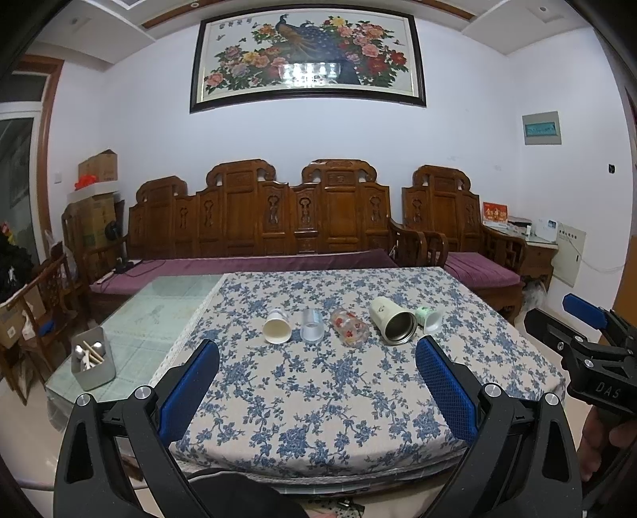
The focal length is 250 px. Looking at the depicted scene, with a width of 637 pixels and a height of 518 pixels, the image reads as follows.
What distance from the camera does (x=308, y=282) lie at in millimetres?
929

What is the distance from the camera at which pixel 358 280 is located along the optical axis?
940 millimetres

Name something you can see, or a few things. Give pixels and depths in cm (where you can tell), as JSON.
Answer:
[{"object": "small green-and-white cup", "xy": [429, 318], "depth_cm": 59.2}, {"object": "white paper cup", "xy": [277, 328], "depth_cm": 57.6}, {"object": "carved wooden sofa", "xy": [279, 231], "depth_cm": 165.0}, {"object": "bare glass tabletop", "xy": [160, 314]}, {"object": "blue-flowered tablecloth", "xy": [319, 390], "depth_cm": 44.0}, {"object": "clear plastic cup", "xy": [312, 325]}]

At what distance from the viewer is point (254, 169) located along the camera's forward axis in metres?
1.579

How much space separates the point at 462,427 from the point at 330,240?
1.621 metres

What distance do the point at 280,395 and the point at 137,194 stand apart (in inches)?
80.40

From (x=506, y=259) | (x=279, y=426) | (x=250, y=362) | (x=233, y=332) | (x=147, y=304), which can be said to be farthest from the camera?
(x=506, y=259)

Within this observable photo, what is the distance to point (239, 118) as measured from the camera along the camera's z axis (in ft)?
4.819

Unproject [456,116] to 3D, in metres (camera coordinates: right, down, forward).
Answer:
(1.111, -1.236, 1.451)

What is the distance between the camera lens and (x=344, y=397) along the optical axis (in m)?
0.420

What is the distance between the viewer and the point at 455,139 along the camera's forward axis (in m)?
1.515

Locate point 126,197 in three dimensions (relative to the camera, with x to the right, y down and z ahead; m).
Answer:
(-1.685, -0.649, 1.600)

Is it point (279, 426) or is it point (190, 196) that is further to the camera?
point (190, 196)

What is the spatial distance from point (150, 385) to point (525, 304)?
213.4cm

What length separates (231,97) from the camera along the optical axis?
140.1 centimetres

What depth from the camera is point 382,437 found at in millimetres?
326

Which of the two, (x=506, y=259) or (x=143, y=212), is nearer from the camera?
(x=506, y=259)

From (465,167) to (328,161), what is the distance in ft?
3.641
